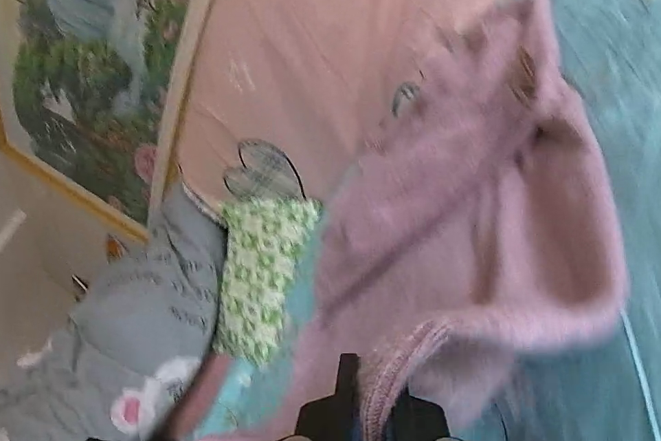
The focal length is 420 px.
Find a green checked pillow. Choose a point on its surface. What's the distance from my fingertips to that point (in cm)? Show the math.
Where the fingertips would meet: at (370, 373), depth ≈ 12.9 cm
Green checked pillow: at (266, 232), depth ≈ 86.9 cm
Forward = object depth - fingertip depth = 86.9 - 12.9 = 74.0 cm
Right of the fingertips ≈ -21.1 cm
Down from the fingertips ≈ -8.7 cm
Total distance = sqrt(forward^2 + right^2 + down^2) = sqrt(74.0^2 + (-21.1)^2 + (-8.7)^2) = 77.4 cm
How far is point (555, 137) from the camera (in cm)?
28.7
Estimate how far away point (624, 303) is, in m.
0.162
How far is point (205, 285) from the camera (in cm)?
88.5
